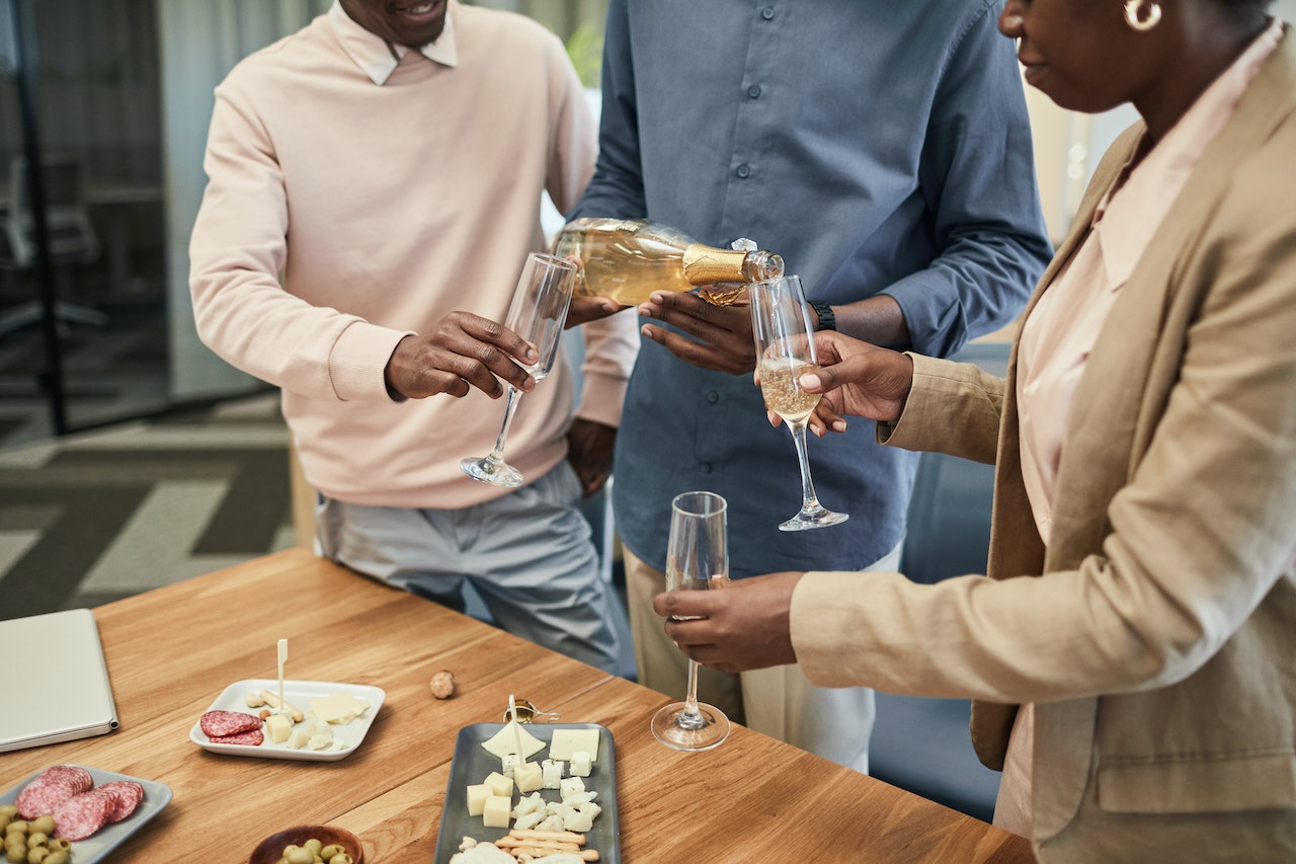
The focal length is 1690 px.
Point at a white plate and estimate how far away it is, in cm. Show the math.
Position in the image: (301, 702)
Opposite edges: (194, 723), (376, 712)
Size in the image = sqrt((376 - 194)^2 + (723 - 712)^2) = 182 px
Real size: about 18.3 cm
Distance = focal length * real size / size in the image = 1690 * 18.3 / 182 = 169.9 cm
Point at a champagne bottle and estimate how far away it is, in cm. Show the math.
Position in the image: (657, 262)
Opposite edges: (554, 249), (782, 272)
Size in the image = sqrt((782 - 554)^2 + (272 - 249)^2) = 229 px
Real size: about 24.0 cm
Distance = focal length * real size / size in the image = 1690 * 24.0 / 229 = 177.1 cm
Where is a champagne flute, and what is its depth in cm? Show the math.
Position in the image: (694, 575)
Opposite edges: (689, 749), (699, 492)
Size in the image = sqrt((699 - 689)^2 + (749 - 492)^2) = 257 px
Real size: about 23.0 cm
Distance = focal length * real size / size in the image = 1690 * 23.0 / 257 = 151.2 cm
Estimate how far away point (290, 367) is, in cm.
185.3
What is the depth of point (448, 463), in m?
2.038
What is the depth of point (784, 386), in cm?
158.6
